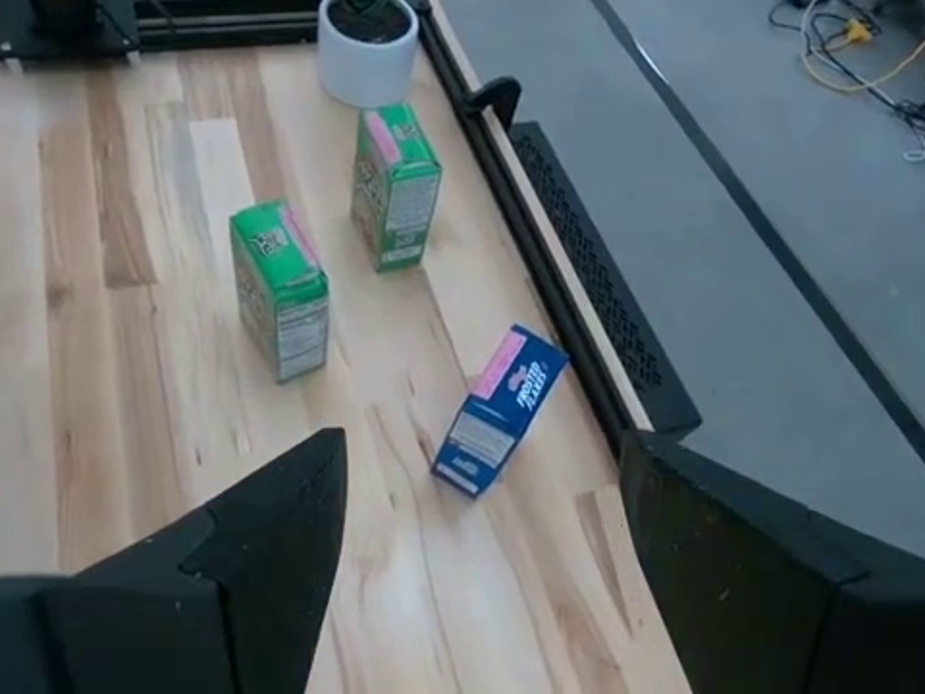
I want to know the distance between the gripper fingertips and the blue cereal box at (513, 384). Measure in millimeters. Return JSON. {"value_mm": 275}
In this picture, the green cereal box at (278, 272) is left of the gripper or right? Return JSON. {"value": "left"}
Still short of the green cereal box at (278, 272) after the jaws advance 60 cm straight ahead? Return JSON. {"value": false}
